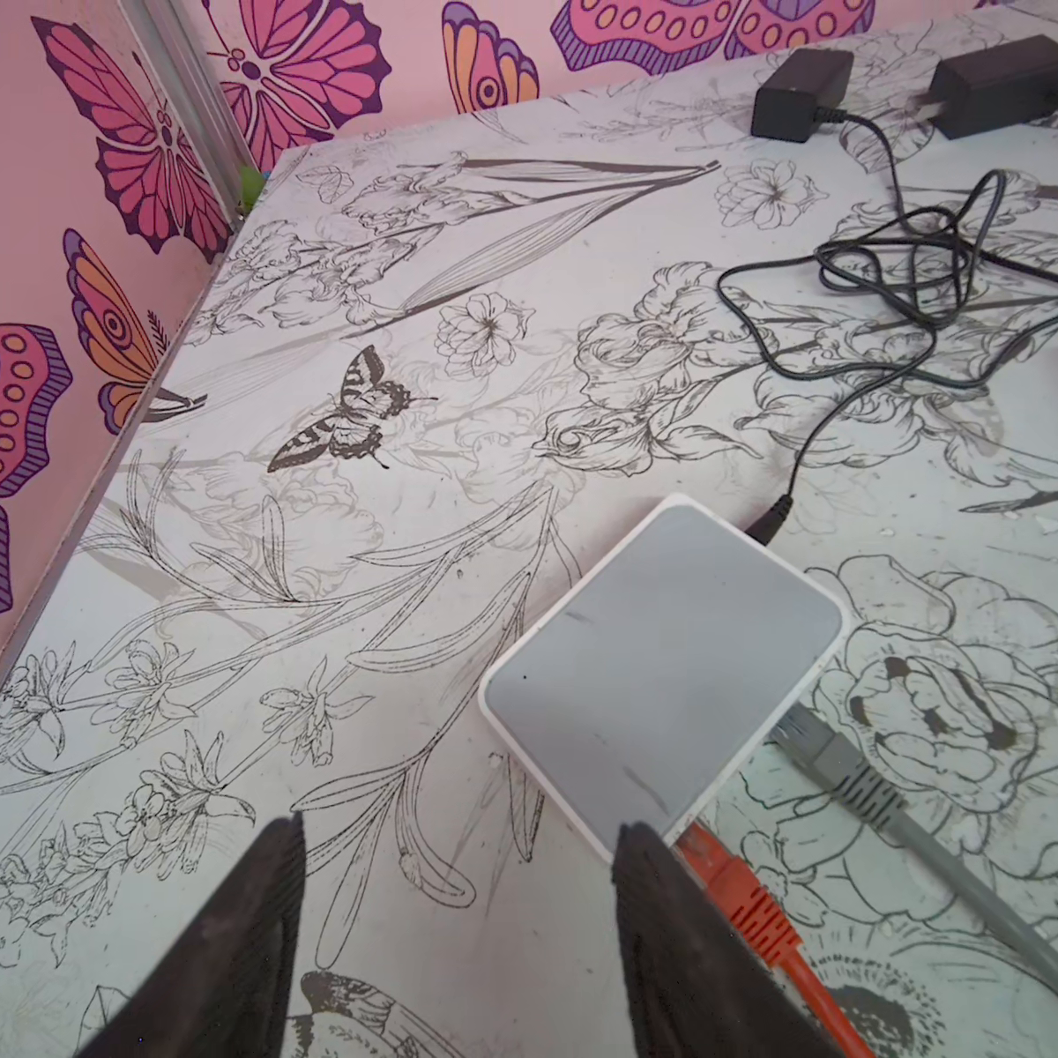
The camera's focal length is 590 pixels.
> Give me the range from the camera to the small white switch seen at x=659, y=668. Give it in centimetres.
18.3 cm
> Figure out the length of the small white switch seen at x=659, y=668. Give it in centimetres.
10.3 cm
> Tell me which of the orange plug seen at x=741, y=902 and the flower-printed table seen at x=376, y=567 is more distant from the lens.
The flower-printed table
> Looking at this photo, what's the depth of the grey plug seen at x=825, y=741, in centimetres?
17.0 cm
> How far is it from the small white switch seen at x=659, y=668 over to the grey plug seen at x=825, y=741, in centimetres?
4.8 cm
